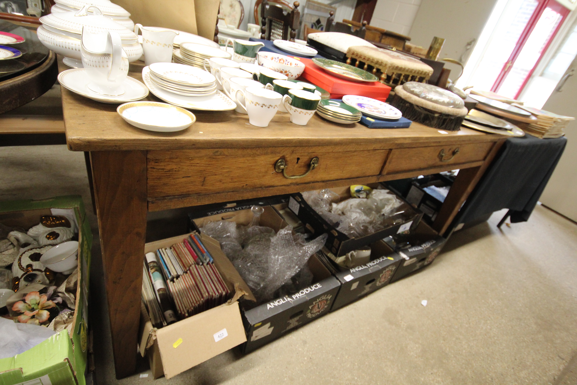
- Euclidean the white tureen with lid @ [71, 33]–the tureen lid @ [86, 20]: 5.0 cm
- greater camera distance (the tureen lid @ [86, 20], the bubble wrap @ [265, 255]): The bubble wrap
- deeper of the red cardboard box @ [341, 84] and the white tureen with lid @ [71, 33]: The red cardboard box
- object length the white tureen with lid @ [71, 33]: 25.4 cm
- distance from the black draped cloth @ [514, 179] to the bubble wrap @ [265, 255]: 130.6 cm
